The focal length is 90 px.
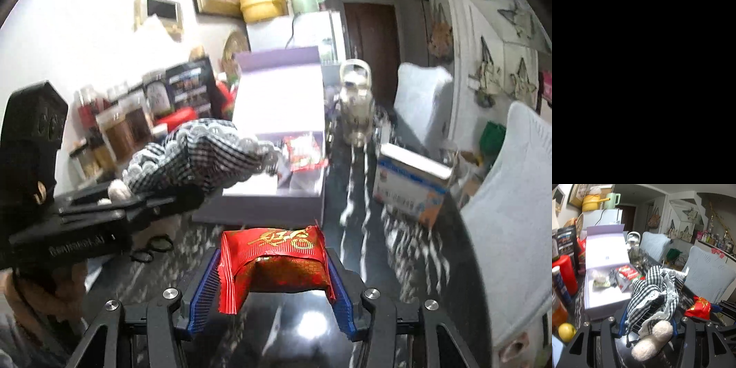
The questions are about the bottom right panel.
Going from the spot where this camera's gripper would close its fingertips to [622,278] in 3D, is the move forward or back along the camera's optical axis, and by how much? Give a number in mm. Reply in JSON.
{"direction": "forward", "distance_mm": 205}

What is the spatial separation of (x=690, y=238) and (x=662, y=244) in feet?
7.422

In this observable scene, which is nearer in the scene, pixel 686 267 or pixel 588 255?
pixel 588 255

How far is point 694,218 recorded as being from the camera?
6.370 ft

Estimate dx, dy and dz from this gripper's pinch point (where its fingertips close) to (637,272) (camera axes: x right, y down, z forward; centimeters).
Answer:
(-3.2, -5.5, 23.1)

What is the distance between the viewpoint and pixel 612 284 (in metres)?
0.345

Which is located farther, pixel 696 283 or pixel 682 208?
pixel 682 208

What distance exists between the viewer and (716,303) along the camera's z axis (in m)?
0.132

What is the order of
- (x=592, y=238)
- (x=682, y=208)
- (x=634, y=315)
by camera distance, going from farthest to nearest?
1. (x=682, y=208)
2. (x=592, y=238)
3. (x=634, y=315)

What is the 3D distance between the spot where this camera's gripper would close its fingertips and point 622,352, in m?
0.162

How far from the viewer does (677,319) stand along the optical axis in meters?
0.073

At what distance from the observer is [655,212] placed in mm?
1966

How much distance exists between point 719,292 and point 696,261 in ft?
1.016

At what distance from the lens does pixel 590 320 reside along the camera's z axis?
206mm

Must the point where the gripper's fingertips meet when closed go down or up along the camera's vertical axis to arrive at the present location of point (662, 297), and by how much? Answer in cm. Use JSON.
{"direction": "up", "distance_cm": 1.9}

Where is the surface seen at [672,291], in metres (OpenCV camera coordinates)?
(0.030, 0.016, 0.088)

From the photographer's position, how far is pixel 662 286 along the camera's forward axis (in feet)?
0.300

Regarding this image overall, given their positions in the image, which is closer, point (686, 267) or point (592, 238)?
point (592, 238)

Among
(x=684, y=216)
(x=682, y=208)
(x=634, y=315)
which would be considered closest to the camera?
(x=634, y=315)

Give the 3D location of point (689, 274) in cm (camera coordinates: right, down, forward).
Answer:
(37.0, -1.5, 63.7)

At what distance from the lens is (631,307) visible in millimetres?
78

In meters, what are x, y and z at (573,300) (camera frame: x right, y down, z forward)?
(-0.277, 0.092, 0.248)

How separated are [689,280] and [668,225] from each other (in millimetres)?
1797

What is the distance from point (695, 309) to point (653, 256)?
694mm

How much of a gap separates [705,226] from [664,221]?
100.0 cm

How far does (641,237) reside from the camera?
3285mm

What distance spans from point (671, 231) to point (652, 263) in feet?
5.788
